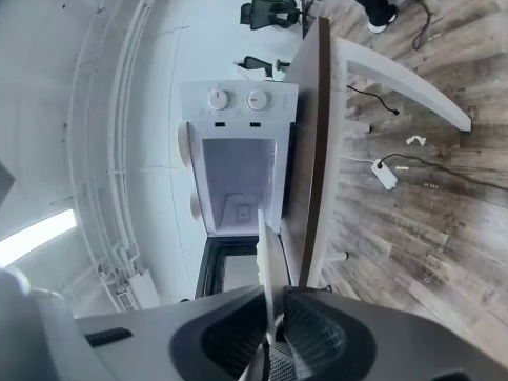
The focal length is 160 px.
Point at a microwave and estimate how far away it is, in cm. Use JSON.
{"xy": [236, 124], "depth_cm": 32.2}
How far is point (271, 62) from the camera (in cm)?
144.5
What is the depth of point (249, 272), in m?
0.405
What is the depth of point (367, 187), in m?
1.084
